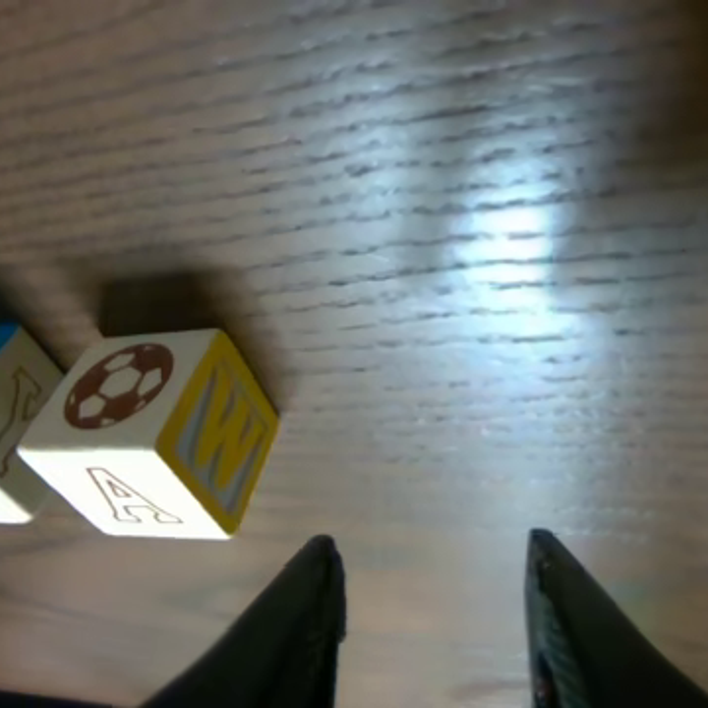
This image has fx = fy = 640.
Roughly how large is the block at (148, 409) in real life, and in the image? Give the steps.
Actual span ≈ 3.9 cm
Endpoints: (148, 335), (148, 535)
Span in pixels = 535 - 335 = 200 px
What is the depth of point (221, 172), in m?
0.098
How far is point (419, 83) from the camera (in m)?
0.083
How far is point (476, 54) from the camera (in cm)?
7.9
